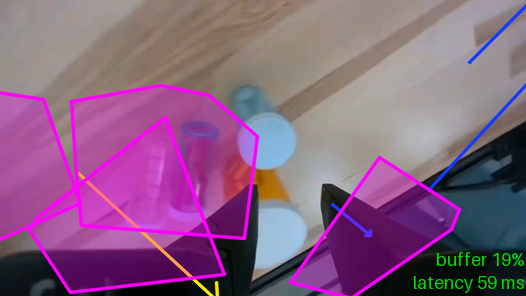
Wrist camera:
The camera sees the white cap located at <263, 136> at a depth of 11.7 centimeters.
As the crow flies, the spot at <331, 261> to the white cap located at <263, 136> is 20.2 centimeters.
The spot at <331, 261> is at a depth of 26.6 centimeters.
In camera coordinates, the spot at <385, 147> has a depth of 21.6 centimeters.
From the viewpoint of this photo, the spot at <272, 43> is 15.9 centimeters away.
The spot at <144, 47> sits 14.5 centimeters from the camera.
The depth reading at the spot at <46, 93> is 14.5 centimeters.
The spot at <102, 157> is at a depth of 16.8 centimeters.
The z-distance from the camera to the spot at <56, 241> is 19.0 centimeters.
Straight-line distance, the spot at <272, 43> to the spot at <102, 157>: 12.8 centimeters.
